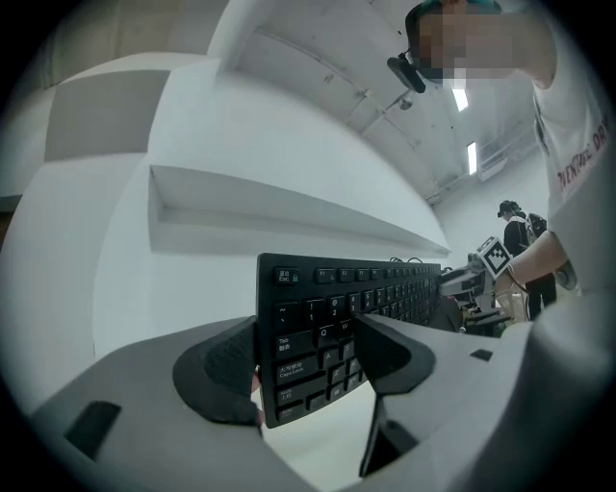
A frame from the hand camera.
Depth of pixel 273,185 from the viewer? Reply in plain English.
It's roughly 14.8 in from the lens.
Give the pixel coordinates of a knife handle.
I'd need a view that shows the knife handle, and this one doesn't.
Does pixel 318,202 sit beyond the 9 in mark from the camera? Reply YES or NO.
YES
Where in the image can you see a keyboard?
323,332
